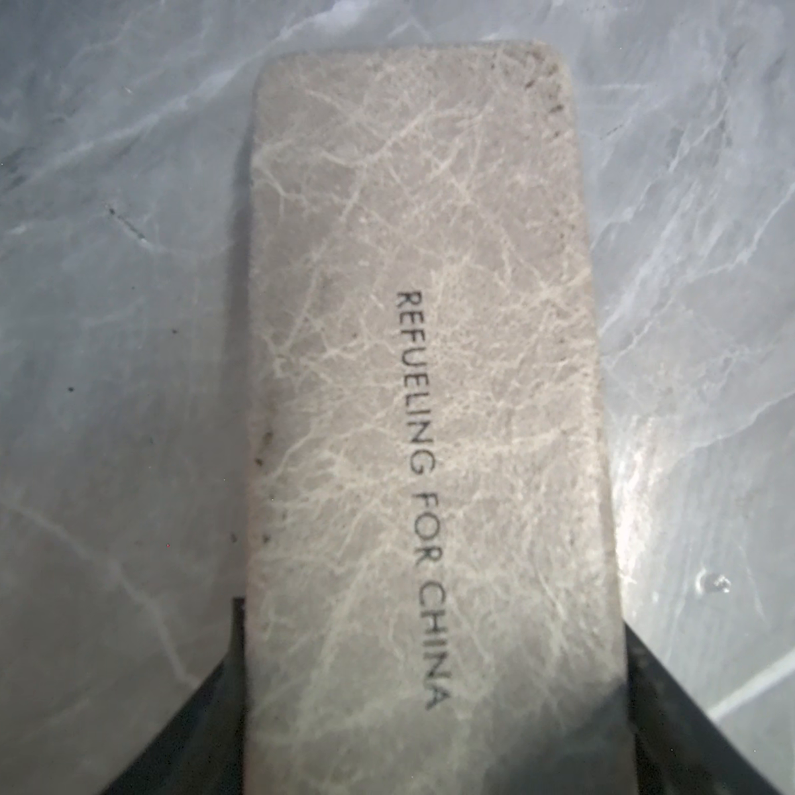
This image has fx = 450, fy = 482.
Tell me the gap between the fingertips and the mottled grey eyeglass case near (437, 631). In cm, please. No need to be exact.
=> About 2 centimetres straight-line.
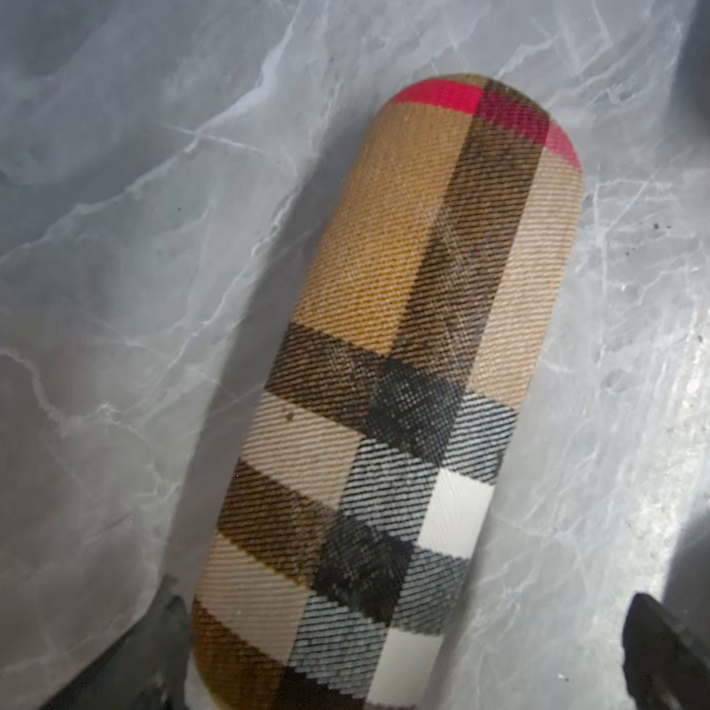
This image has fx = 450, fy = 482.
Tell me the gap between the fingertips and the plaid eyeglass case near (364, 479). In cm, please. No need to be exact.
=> About 3 centimetres straight-line.
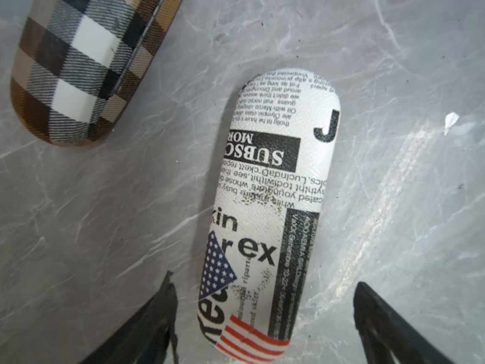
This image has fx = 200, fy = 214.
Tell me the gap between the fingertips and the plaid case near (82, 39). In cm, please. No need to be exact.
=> About 15 centimetres straight-line.
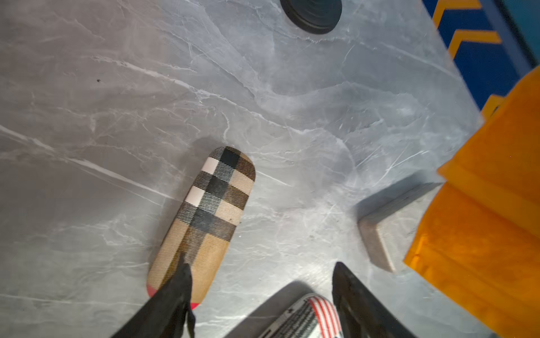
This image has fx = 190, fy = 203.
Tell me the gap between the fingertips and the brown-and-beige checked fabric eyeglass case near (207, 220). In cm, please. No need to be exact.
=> About 11 centimetres straight-line.
